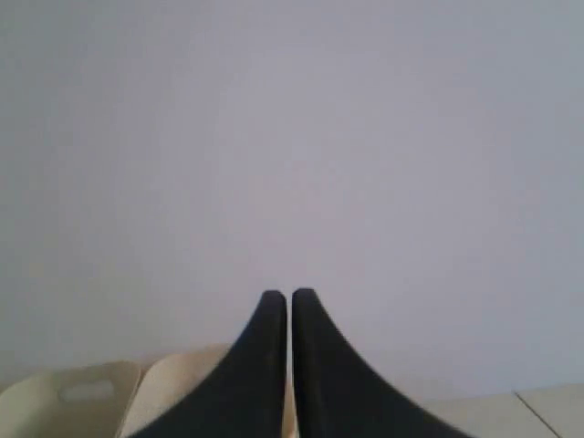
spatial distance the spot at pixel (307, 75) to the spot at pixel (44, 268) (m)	0.414
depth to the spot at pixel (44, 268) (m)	0.582
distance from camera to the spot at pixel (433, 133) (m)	0.566
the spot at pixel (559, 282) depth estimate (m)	0.620
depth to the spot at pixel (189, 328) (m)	0.611
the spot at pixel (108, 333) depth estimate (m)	0.608
